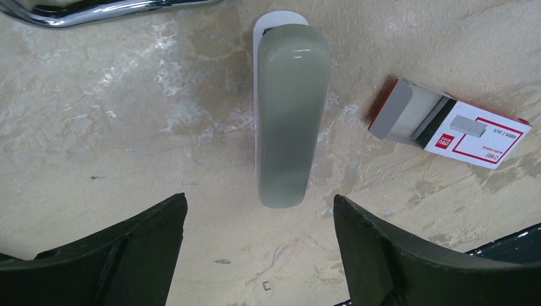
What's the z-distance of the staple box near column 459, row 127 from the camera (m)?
Its depth is about 0.175 metres.
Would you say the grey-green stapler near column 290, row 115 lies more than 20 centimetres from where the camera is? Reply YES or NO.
NO.
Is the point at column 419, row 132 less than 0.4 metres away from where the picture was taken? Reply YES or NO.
YES.
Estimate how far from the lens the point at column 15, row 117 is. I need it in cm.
I'd estimate 15.5 centimetres.
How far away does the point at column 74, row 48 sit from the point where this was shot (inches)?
5.5 inches, roughly.
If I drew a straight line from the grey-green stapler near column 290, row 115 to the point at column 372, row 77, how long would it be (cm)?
I get 7.8 centimetres.
